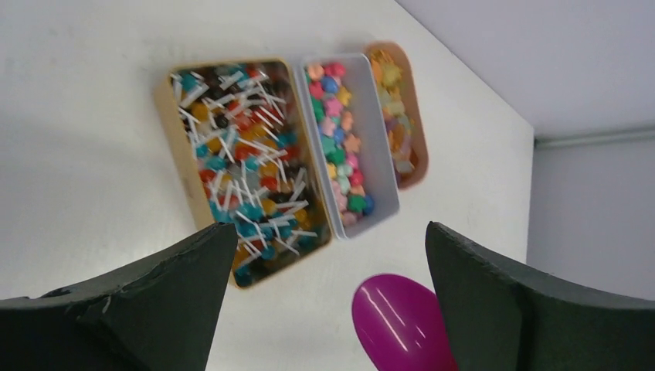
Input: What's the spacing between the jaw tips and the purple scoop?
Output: 8.9 centimetres from the fingertips.
